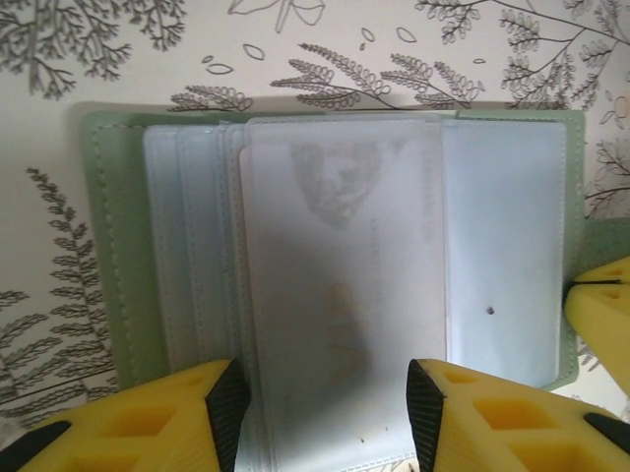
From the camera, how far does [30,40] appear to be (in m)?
0.080

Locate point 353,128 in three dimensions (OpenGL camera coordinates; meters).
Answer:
(0.009, 0.027, -0.097)

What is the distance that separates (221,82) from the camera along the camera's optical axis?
0.095 meters

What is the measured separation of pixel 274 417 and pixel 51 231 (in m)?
0.068

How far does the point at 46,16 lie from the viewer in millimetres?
81

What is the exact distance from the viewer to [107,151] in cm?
8.7

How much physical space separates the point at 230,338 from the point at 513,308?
95 millimetres

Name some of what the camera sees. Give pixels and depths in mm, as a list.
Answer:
- whitish credit card [340,296]: 99 mm
- card holder [113,256]: 88 mm

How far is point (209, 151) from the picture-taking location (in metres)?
0.091

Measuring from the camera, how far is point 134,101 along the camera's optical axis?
88 mm

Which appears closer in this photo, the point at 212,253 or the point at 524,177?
the point at 212,253

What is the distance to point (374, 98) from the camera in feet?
0.367

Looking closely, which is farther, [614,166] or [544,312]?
[614,166]

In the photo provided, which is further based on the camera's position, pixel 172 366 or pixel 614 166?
pixel 614 166

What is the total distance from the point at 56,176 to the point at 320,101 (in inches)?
2.62

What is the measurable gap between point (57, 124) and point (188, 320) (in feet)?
0.172

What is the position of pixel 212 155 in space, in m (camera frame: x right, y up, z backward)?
(-0.025, 0.019, -0.091)

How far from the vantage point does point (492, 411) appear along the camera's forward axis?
70 millimetres
